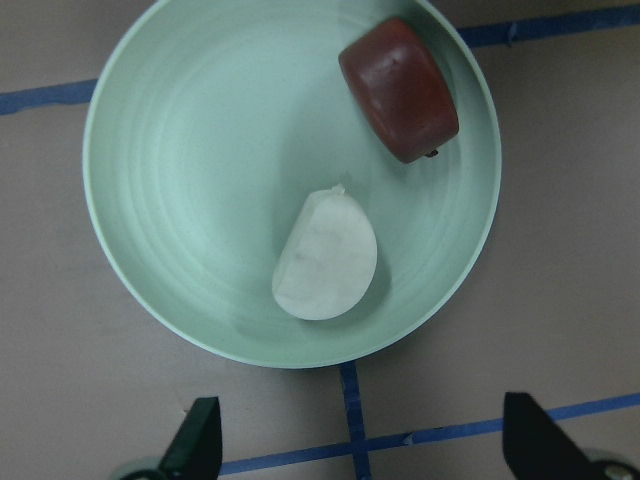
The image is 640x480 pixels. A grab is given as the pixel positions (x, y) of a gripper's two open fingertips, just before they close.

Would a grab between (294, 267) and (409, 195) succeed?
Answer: No

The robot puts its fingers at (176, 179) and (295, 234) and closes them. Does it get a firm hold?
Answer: No

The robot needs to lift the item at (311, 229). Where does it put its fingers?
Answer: [[271, 221], [381, 270]]

